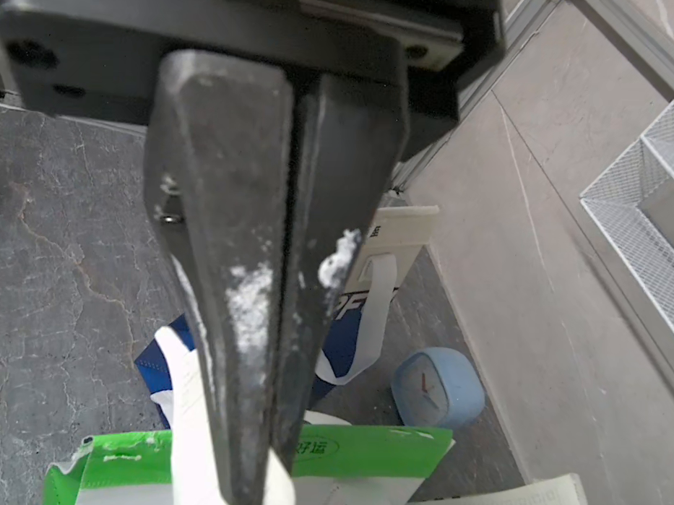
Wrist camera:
Question: Is a finger opening of 0.06 m too small for the round-cornered pale blue clock? Answer yes or no.
Answer: Yes.

Question: camera fixed. does the round-cornered pale blue clock move left or right to get centred horizontally?
Answer: Left.

